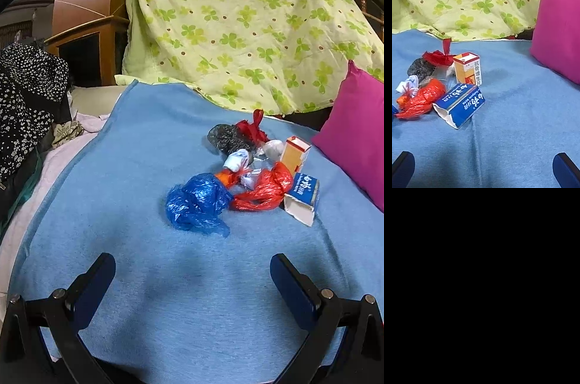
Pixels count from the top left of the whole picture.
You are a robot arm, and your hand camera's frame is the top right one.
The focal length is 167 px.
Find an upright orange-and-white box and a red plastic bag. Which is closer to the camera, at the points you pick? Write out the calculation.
Upright orange-and-white box: pixel (468, 72), depth ≈ 38.3 cm
Red plastic bag: pixel (423, 99), depth ≈ 32.0 cm
Depths: 32.0 < 38.3
Closer to the camera: red plastic bag
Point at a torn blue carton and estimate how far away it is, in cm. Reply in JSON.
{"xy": [460, 106], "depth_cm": 31.1}
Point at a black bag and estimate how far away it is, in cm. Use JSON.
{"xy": [421, 70], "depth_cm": 43.4}
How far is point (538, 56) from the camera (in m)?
0.531
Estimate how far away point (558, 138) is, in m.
0.288
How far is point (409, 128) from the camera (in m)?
0.322
